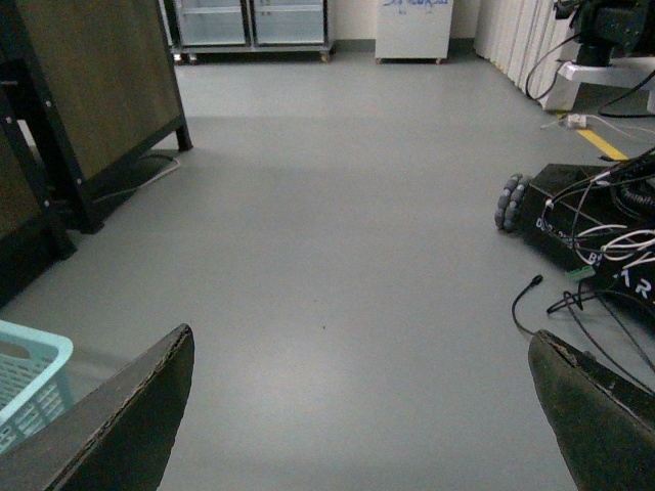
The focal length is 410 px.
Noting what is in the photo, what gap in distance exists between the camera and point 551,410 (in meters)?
0.091

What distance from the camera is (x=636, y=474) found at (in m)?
0.070

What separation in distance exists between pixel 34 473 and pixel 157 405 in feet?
0.079

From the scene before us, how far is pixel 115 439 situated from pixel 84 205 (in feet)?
4.150

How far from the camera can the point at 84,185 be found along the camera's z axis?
1136mm

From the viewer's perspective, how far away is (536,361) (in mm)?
96

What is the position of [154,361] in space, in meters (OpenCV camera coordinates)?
(-0.035, 0.022, 0.082)

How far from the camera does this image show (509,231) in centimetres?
114.5

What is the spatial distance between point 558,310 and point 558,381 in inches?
35.62

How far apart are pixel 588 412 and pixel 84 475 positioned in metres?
0.090

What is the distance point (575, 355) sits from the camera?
86 millimetres

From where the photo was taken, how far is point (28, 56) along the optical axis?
3.099ft

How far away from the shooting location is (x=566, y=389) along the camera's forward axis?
85mm

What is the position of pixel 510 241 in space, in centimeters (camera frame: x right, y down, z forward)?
(49.7, -2.3, 110.7)

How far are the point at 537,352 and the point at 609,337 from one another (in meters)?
0.873

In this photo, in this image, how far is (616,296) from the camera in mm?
819

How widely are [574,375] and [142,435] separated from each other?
0.282 ft

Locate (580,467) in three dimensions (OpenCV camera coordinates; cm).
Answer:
(5.2, 4.4, 8.2)
